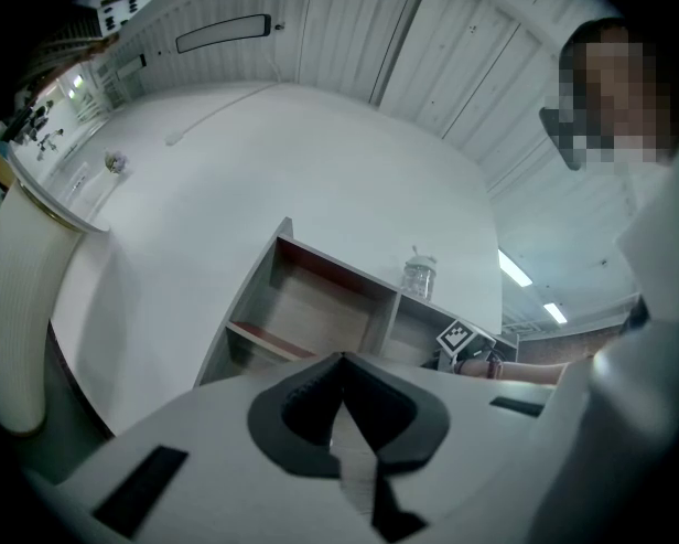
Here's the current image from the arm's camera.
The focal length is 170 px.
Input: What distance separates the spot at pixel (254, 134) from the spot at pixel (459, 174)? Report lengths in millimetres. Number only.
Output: 1280
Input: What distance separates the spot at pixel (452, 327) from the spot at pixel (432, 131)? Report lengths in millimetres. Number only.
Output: 1649
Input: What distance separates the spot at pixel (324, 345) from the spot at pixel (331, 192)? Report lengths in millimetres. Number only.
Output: 525
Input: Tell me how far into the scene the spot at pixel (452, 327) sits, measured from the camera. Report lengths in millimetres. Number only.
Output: 290
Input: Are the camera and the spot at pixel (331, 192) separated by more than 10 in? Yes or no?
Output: Yes
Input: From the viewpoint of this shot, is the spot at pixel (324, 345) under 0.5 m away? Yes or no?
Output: Yes
